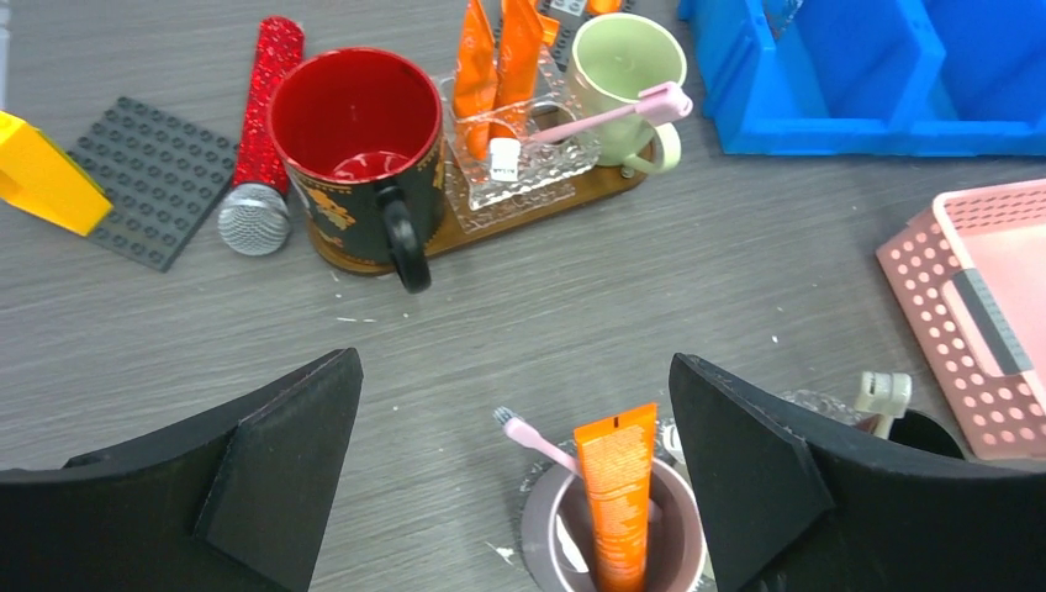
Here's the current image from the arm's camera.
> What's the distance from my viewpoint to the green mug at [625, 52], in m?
0.431 m
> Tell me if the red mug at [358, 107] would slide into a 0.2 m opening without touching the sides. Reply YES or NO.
YES
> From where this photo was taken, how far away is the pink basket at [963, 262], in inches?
15.5 in
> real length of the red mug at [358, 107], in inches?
5.6 in
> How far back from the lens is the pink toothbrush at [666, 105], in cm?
30.9 cm
